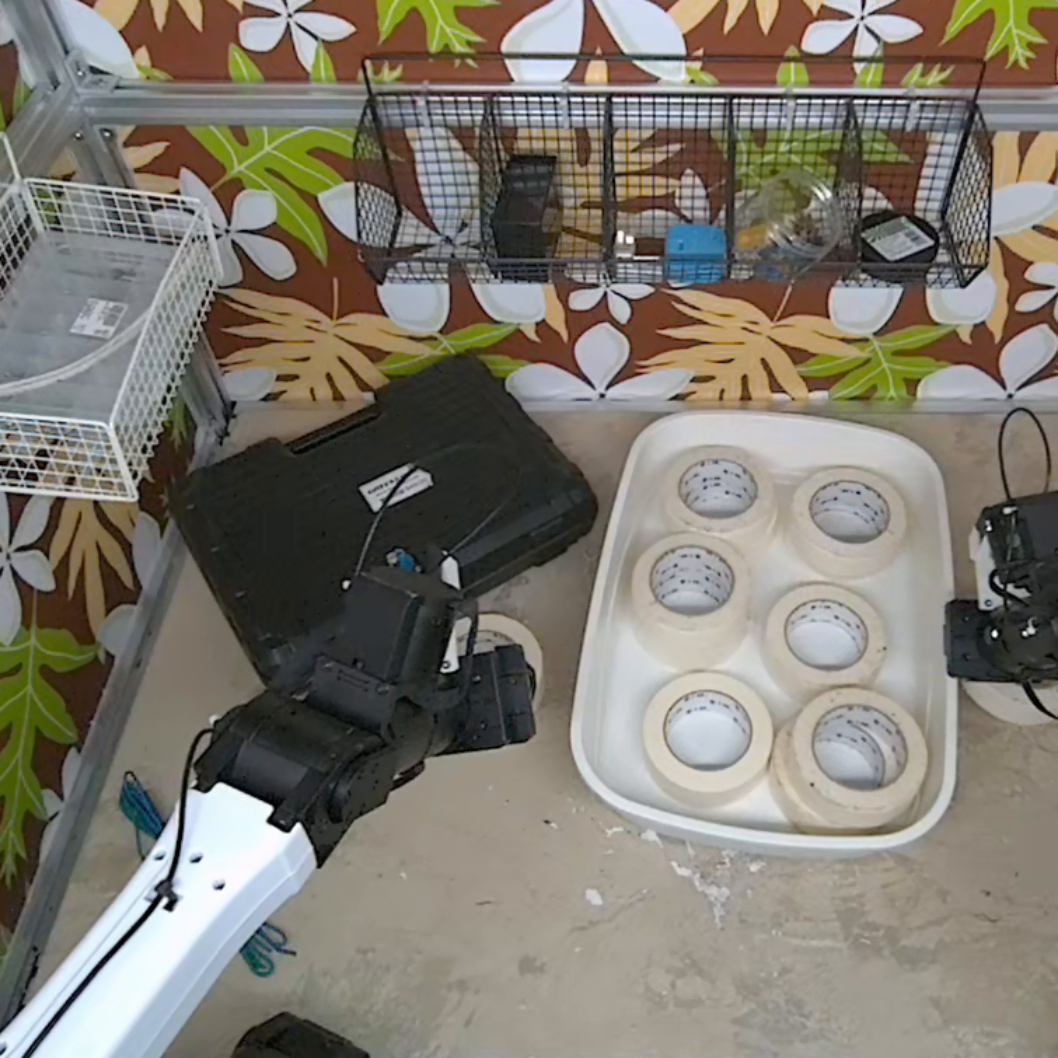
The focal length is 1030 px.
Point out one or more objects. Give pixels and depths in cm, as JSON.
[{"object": "black wire basket", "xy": [876, 171], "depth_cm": 100.4}, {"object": "white wire basket", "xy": [49, 337], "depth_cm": 80.2}]
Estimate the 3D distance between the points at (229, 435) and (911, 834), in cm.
90.1
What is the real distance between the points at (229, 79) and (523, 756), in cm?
69.2
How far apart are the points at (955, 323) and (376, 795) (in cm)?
88.4
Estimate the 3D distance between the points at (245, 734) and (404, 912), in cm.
40.2
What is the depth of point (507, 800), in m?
0.93
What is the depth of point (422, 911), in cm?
87.1
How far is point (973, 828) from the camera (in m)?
0.92
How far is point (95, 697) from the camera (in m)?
1.04
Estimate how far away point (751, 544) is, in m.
1.04
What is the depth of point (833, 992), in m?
0.82
